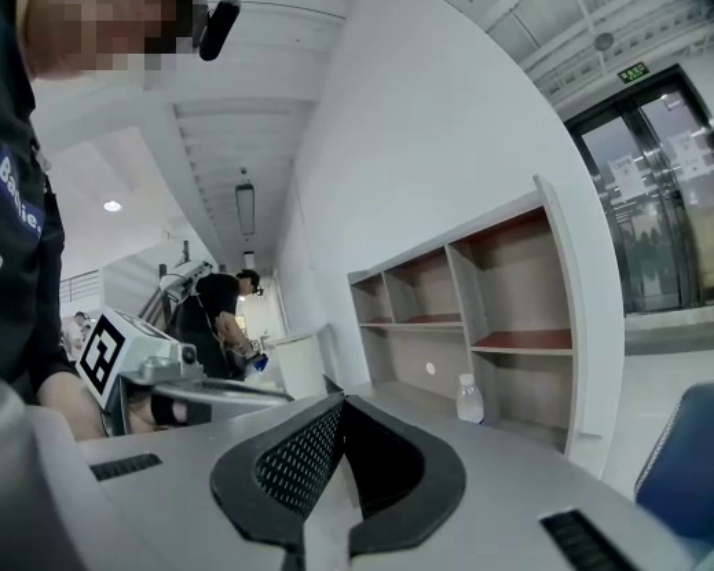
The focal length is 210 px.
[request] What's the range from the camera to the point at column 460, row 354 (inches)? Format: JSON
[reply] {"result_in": 25.6}
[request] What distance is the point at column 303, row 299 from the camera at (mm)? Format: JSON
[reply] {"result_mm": 2412}
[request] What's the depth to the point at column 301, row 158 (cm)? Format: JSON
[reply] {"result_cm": 176.2}
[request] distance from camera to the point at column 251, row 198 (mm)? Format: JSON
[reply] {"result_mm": 1901}
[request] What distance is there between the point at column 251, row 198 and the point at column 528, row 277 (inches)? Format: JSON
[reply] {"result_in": 89.3}
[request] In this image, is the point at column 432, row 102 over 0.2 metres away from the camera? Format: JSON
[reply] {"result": true}
